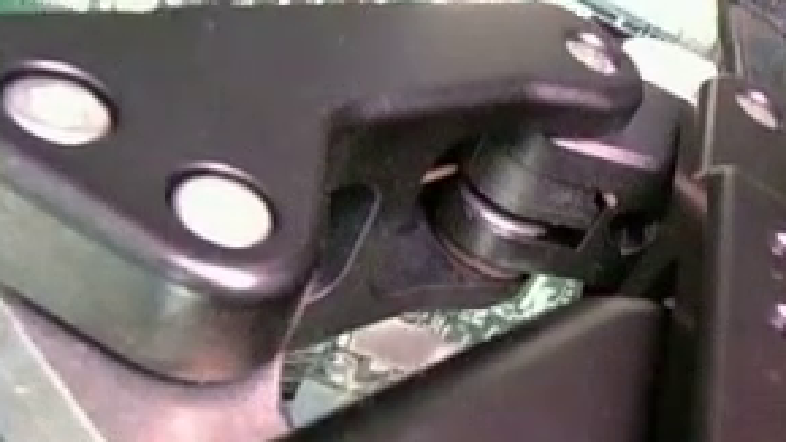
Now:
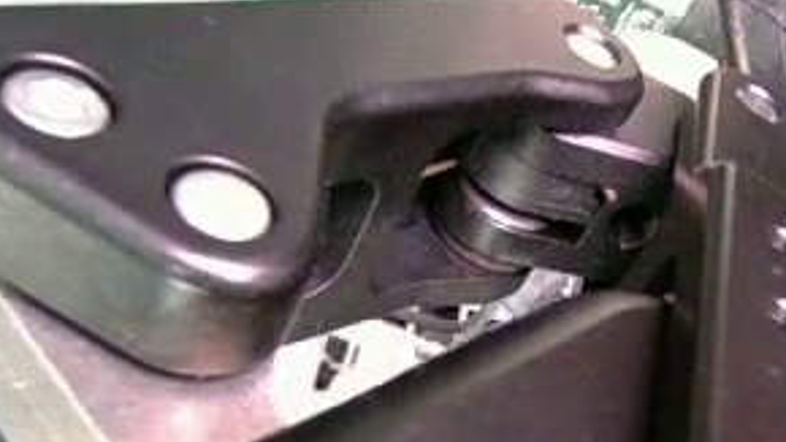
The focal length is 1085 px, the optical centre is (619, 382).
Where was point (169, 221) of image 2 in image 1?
on the gripper
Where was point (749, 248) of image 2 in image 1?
on the gripper
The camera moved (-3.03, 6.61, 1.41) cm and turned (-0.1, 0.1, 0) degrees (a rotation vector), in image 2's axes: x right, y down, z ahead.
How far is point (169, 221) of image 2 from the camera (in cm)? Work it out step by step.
Match in image 1: it moves with the camera, so can't triangulate
Depth ≈ 6.7 cm
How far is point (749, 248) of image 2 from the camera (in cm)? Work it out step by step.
Match in image 1: it moves with the camera, so can't triangulate
Depth ≈ 8.6 cm
